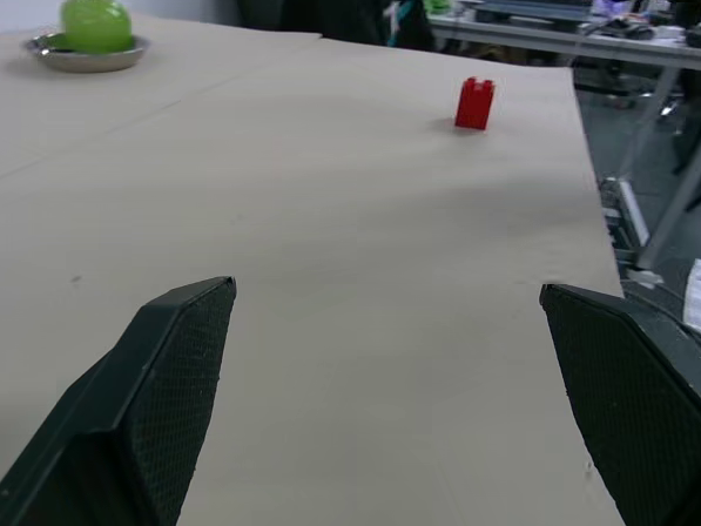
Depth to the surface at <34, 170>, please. About 329 mm
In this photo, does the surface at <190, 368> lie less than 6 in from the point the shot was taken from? Yes
